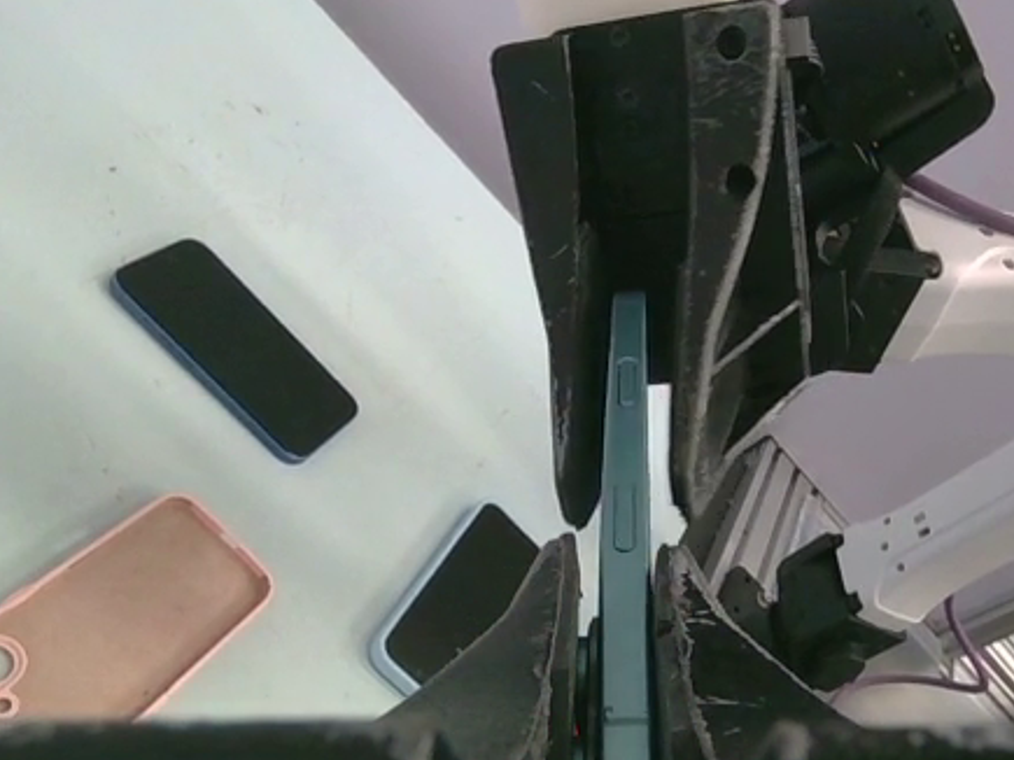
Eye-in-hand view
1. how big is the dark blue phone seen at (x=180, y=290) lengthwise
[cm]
About 14.6 cm.
